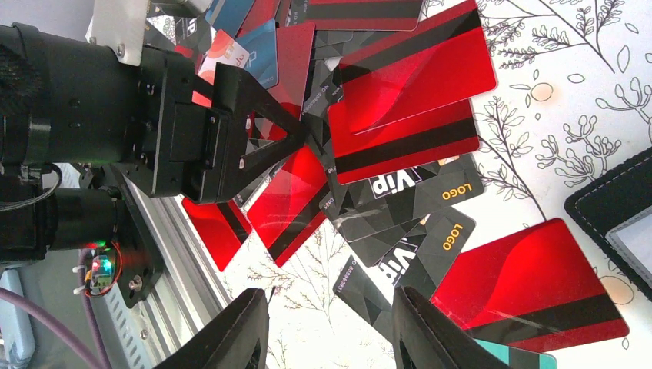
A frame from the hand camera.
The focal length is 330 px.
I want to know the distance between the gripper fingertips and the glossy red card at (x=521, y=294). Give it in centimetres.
Around 11.2 centimetres, I'd say.

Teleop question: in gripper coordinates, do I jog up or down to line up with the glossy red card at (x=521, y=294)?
Move down.

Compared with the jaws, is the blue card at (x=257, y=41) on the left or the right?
Confirmed: left.

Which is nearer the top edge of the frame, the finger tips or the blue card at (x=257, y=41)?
The blue card at (x=257, y=41) is closer to the top edge than the finger tips.

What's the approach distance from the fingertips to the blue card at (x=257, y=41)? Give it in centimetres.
The blue card at (x=257, y=41): 21.4 centimetres.

